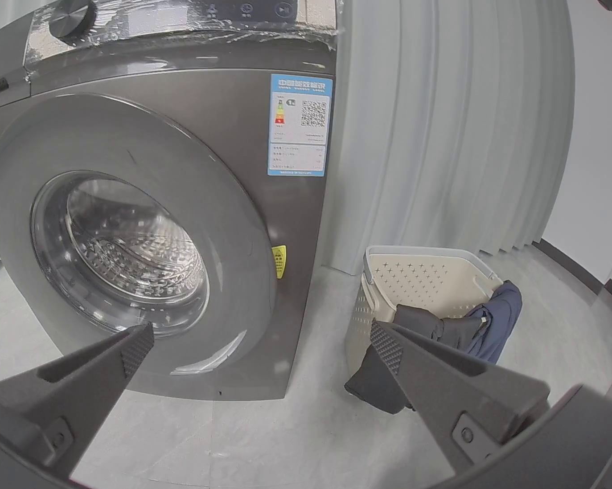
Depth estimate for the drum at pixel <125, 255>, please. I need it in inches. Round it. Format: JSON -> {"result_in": 14}
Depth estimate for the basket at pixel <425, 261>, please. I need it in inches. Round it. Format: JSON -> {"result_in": 27}
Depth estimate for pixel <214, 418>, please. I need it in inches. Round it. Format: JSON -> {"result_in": 19}
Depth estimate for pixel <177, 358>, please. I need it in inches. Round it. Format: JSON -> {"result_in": 13}
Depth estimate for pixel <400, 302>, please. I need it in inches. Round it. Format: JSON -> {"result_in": 30}
